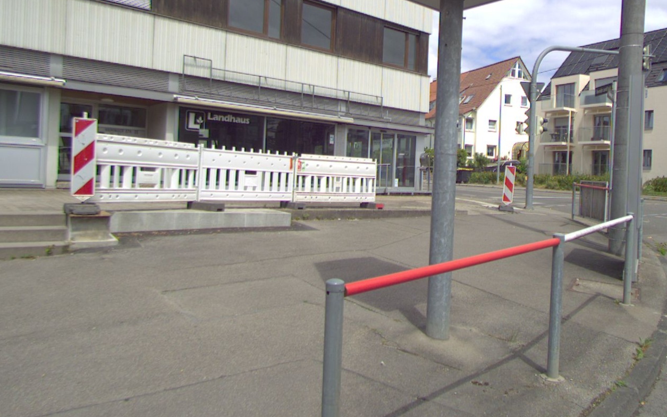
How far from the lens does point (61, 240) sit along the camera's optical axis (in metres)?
7.08

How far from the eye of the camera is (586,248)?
878 centimetres

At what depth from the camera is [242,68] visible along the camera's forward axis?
1543cm

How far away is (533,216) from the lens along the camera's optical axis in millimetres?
13364

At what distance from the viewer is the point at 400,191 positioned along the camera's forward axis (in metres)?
18.7

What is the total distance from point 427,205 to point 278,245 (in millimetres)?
6599

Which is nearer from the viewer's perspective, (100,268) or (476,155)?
(100,268)

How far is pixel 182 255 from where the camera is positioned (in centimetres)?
714

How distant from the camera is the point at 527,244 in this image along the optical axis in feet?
29.0

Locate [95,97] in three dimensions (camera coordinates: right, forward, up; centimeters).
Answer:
(-634, 1456, 290)

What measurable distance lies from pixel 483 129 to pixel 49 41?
1986 inches

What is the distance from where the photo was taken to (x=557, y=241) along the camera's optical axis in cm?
944

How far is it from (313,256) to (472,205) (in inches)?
345

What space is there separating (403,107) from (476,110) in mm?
40325

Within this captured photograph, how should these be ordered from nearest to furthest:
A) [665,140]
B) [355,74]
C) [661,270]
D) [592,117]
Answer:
1. [661,270]
2. [355,74]
3. [665,140]
4. [592,117]

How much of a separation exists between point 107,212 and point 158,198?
1.22 m

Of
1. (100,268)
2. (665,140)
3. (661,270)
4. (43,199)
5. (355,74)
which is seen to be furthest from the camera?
(665,140)

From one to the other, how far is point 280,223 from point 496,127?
52468 mm

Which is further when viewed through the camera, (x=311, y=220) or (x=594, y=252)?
(x=311, y=220)

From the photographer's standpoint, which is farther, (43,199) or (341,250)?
(43,199)

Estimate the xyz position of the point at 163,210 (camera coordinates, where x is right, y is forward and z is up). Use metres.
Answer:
(-2.69, 8.71, -0.02)

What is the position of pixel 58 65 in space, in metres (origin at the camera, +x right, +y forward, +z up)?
(-6.46, 12.81, 3.26)

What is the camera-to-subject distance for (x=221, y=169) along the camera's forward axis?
391 inches
